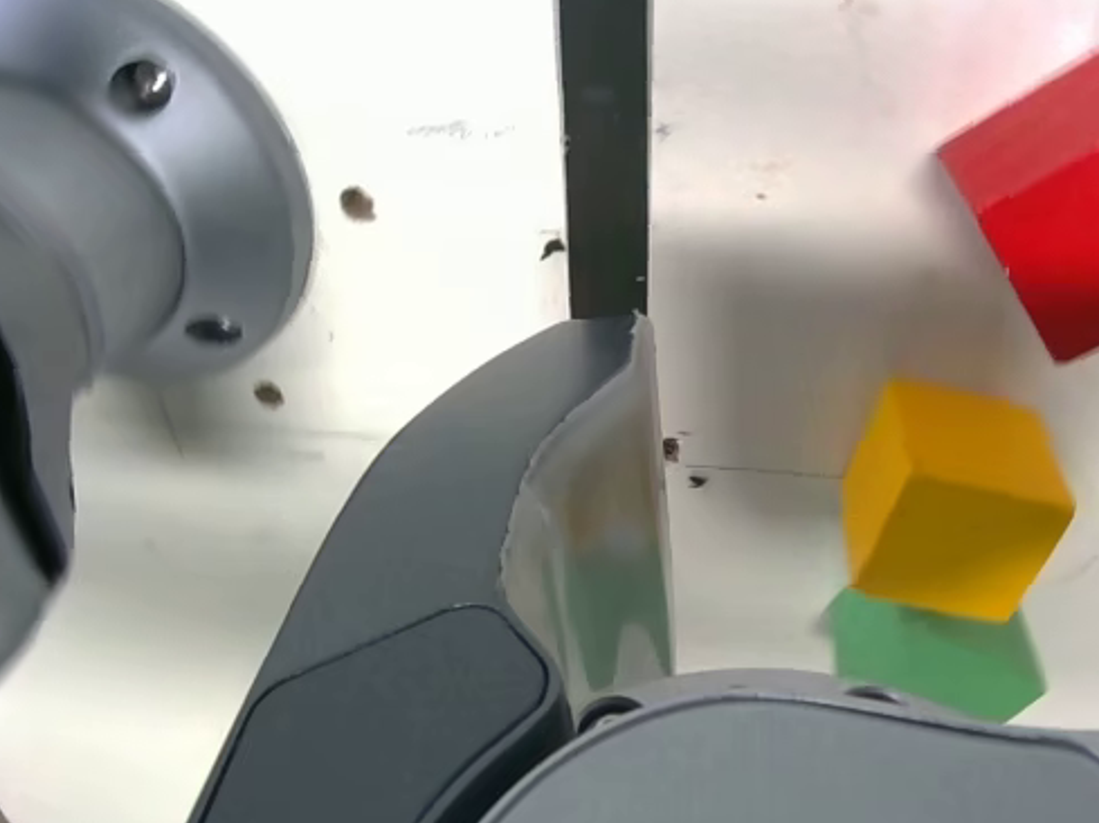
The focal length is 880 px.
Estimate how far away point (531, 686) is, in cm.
6.8
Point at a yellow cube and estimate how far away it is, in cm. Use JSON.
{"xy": [956, 493], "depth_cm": 19.7}
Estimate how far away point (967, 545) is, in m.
0.205
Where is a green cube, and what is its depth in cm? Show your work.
Location: (967, 664)
Edges: (834, 642), (1041, 673)
Size in the image = √((1041 - 834)² + (673 - 642)²) = 209 px
Actual size ≈ 5.8 cm
Distance from the camera = focal length × actual size / size in the image = 880 × 5.8 / 209 = 24.4 cm
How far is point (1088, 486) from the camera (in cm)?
23.9
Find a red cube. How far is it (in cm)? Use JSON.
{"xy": [1095, 185], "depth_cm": 15.6}
